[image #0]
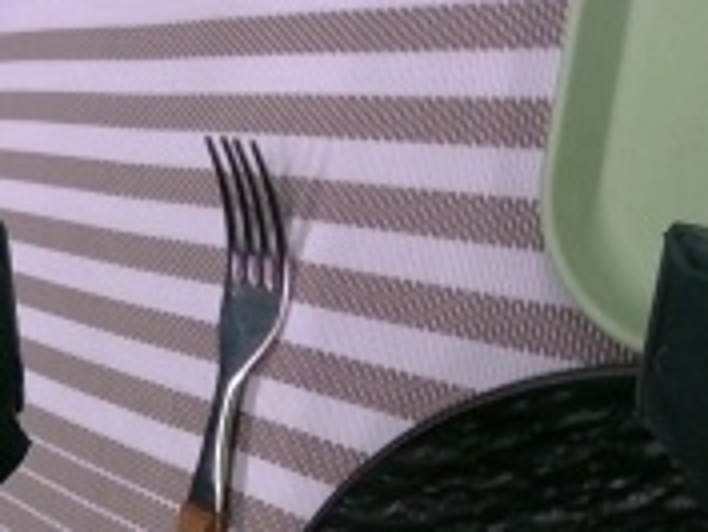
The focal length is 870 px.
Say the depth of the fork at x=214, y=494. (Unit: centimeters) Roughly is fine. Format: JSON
{"answer_cm": 25}
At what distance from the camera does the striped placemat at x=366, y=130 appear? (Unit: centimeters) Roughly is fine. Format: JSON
{"answer_cm": 23}
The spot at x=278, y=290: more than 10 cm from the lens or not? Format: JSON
{"answer": true}
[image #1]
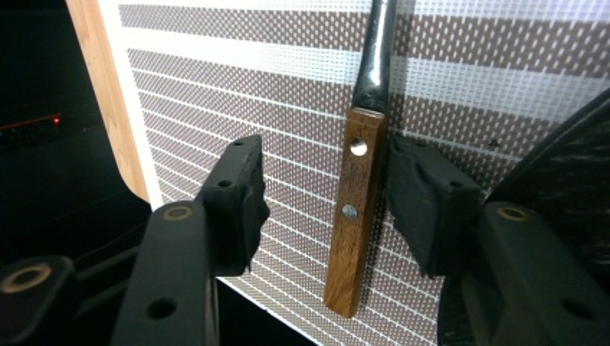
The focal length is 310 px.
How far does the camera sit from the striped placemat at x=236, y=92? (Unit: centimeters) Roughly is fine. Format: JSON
{"answer_cm": 15}
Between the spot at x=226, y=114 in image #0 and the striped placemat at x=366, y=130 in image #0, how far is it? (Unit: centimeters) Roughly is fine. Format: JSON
{"answer_cm": 5}
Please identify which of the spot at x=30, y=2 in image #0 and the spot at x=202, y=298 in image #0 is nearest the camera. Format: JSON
{"answer": "spot at x=202, y=298 in image #0"}
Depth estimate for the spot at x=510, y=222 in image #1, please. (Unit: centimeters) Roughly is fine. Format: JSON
{"answer_cm": 7}
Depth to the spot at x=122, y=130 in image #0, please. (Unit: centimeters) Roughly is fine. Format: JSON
{"answer_cm": 29}
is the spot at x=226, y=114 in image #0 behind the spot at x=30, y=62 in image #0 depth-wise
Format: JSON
{"answer": false}
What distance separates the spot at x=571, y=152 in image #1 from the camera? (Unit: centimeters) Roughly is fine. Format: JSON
{"answer_cm": 6}
